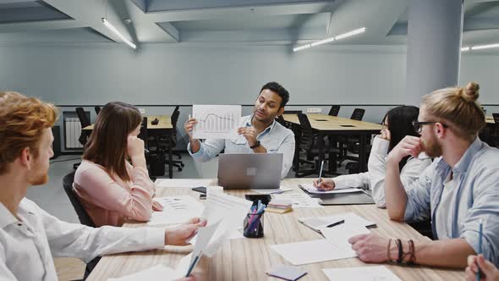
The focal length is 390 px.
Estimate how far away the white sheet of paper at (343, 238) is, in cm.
169.1
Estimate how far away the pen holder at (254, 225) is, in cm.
163.9
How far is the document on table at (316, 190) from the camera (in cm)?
240.6
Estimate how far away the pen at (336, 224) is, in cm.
178.4
